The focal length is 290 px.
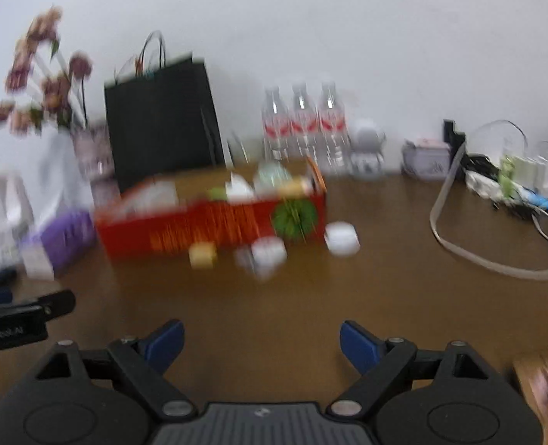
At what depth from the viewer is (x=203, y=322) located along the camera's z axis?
25.3 cm

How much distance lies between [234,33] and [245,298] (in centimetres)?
62.3

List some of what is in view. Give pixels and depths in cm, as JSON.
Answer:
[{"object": "white power strip", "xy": [484, 185], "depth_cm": 46.5}]

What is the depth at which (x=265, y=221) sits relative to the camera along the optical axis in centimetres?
35.6

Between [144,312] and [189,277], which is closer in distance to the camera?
[144,312]

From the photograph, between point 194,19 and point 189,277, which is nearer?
point 189,277

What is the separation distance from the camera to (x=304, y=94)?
2.008 feet

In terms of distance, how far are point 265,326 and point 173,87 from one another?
0.54 meters

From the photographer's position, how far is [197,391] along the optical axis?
180mm

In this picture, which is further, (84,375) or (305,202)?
(305,202)

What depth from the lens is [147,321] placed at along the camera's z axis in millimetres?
259

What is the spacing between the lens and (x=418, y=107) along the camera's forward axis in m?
0.61

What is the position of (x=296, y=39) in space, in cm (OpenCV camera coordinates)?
(5.7, -43.7, 58.0)

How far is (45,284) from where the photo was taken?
35.7 centimetres

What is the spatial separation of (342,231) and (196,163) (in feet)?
1.28

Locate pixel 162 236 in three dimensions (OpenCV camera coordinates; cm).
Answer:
(-15.2, 1.6, 37.0)

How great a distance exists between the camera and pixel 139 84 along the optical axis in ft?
1.83

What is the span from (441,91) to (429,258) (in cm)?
52.6
